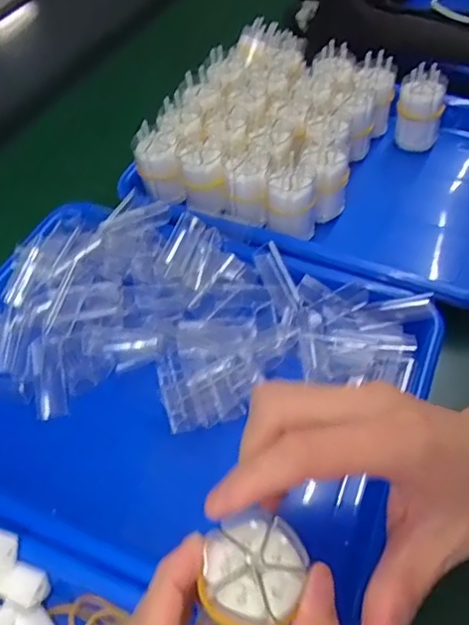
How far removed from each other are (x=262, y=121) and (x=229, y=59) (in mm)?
107

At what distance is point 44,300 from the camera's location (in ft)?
1.402

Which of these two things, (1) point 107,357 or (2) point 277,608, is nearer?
(2) point 277,608

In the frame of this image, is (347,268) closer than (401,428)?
No

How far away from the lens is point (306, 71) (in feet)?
1.701

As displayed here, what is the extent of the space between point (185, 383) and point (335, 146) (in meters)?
0.227

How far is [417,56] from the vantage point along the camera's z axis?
24.43 inches

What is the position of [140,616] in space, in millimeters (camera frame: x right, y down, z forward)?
(-34, 111, 211)

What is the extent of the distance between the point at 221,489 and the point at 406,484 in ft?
0.242

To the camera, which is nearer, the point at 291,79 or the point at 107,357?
the point at 107,357

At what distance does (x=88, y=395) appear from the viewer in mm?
398

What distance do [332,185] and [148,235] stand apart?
151 millimetres

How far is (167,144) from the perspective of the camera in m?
0.480

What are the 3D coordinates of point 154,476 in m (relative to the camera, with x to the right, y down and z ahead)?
(-0.053, 0.109, 0.384)

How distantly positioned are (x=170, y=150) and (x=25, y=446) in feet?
0.828

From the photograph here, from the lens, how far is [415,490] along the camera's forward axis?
22.7cm

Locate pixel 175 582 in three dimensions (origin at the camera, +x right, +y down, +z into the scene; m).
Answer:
(-0.022, 0.100, 0.213)

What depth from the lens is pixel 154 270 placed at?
1.380 feet

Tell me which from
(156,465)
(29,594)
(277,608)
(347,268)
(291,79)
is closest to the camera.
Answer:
(277,608)

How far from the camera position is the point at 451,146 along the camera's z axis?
0.561 m

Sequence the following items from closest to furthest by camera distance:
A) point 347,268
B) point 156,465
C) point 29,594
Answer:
1. point 29,594
2. point 156,465
3. point 347,268

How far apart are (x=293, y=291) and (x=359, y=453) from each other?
210mm

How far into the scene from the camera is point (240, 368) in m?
0.388
